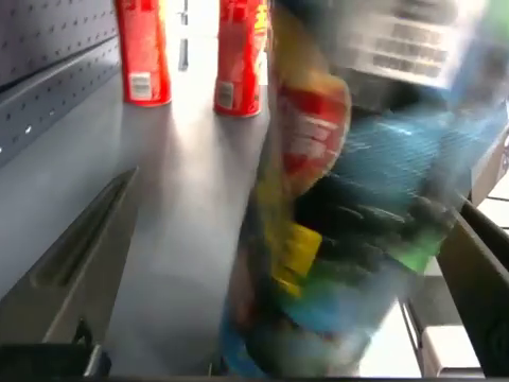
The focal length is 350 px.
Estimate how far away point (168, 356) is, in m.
0.20
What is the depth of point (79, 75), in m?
0.47
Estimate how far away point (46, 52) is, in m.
0.40
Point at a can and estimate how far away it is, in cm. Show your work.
Position in the image: (146, 91)
Opposite edges: (121, 54), (165, 51)
Size in the image = √((165 - 121)² + (54 - 51)²) = 44 px
Physical size ≈ 5.6 cm
Depth = focal length · physical size / size in the image = 350 · 5.6 / 44 = 44.5 cm
